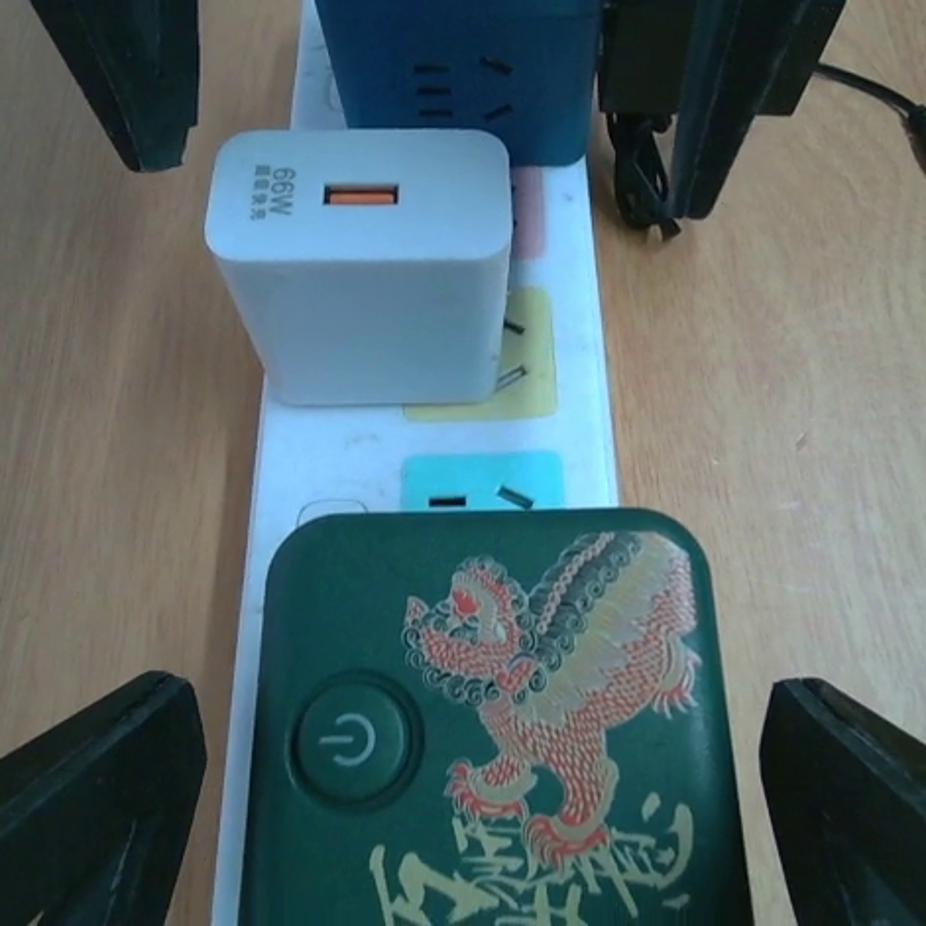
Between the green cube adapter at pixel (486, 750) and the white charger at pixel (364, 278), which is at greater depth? white charger
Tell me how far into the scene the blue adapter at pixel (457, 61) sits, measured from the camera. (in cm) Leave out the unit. 16
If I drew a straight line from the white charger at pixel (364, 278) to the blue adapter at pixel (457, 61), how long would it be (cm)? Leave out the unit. 6
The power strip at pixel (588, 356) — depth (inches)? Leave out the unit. 7
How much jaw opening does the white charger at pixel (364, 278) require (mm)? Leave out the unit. 47
